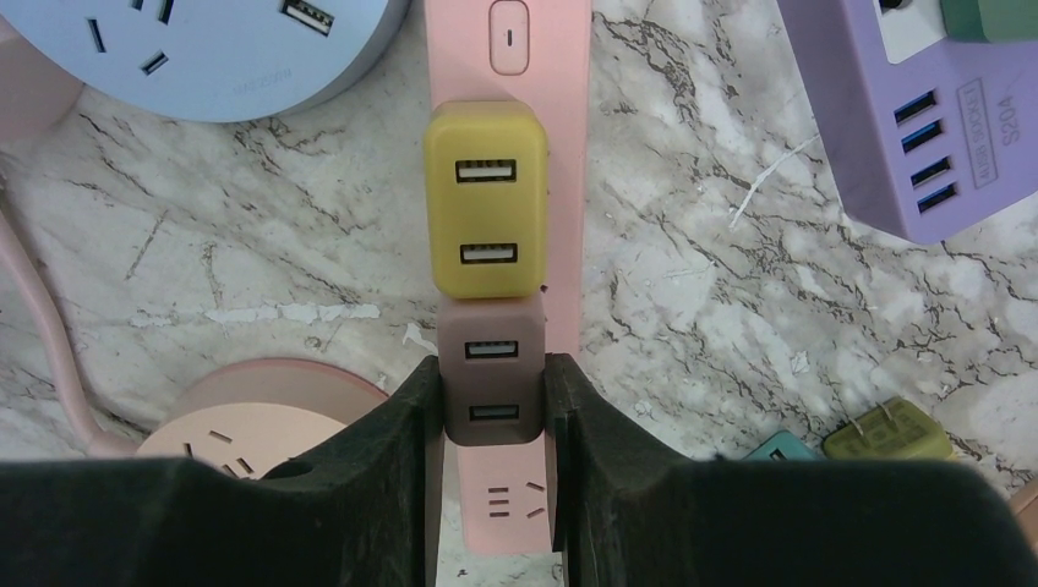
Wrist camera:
> The pink power strip remains still. In the picture, must the brown USB charger plug near <492, 373> travel down or up to get to it? Answer in JSON.
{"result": "up"}
> With the gripper camera view in mind, would the brown USB charger plug near <492, 373> be narrower than 2 inches? Answer in JSON.
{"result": true}
> With respect to the picture, does the yellow charger plug near <485, 215> head down or up to reach the pink power strip? Answer in JSON.
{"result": "up"}
